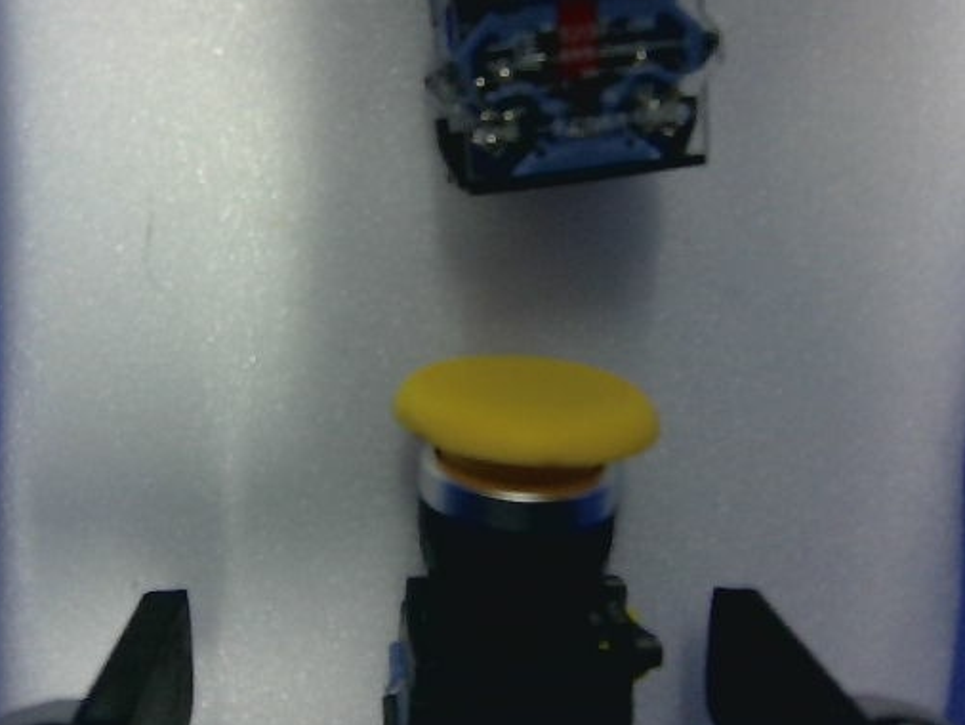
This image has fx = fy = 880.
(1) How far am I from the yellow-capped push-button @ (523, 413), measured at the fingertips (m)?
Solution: 0.050 m
